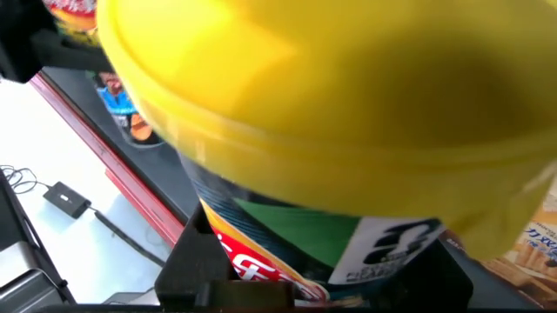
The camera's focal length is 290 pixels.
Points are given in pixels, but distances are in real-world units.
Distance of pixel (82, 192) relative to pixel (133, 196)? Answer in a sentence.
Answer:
A straight line from pixel (133, 196) to pixel (82, 192) would be 120.4 cm long.
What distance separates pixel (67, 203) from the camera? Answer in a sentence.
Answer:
The distance from the camera to pixel (67, 203) is 128.4 cm.
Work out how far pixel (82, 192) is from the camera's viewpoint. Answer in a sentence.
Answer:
Relative to the camera, pixel (82, 192) sits at a depth of 133.1 cm.
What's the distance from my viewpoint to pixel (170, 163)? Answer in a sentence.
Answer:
The range from the camera to pixel (170, 163) is 38.8 cm.
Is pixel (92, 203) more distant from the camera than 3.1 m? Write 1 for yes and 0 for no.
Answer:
0
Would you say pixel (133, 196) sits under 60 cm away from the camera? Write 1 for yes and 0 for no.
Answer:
1
